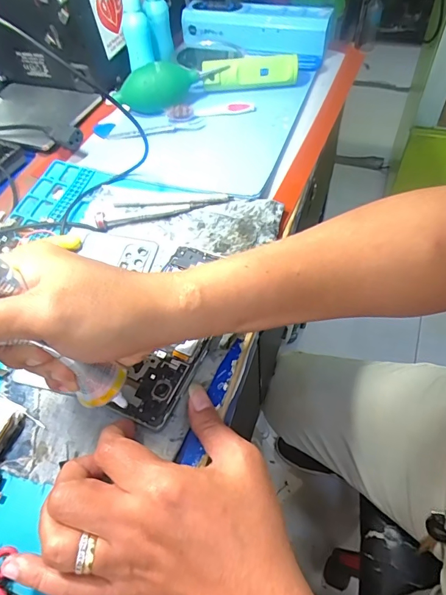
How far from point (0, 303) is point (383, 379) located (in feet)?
1.497

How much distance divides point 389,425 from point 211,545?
338 millimetres

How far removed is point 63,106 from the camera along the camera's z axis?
0.525m

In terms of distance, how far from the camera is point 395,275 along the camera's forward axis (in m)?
0.266

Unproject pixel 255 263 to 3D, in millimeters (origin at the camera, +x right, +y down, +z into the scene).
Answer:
(21, -22, 258)

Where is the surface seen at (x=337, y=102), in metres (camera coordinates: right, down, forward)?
(0.175, -0.297, 0.608)

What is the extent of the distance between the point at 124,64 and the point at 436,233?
47.5 cm

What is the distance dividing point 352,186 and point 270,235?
54.08 inches

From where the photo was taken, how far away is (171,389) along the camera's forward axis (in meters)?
0.288

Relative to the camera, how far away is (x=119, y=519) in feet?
0.709

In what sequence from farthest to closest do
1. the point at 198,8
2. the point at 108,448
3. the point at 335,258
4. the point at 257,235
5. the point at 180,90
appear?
the point at 198,8 > the point at 180,90 > the point at 257,235 > the point at 335,258 > the point at 108,448

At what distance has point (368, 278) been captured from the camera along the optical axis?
0.876 ft

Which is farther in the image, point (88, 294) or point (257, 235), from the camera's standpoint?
point (257, 235)

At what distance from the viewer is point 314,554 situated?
0.900 meters

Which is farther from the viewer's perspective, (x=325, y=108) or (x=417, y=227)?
(x=325, y=108)

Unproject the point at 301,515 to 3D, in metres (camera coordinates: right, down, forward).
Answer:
(0.187, 0.517, 0.947)

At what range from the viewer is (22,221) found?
409 millimetres

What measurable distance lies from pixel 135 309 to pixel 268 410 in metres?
0.408

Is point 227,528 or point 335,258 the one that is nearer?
point 227,528

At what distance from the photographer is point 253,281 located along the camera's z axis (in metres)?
0.253

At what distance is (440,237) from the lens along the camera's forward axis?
0.264 m

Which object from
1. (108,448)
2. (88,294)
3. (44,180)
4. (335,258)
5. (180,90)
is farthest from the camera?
(180,90)

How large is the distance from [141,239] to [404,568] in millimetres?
501
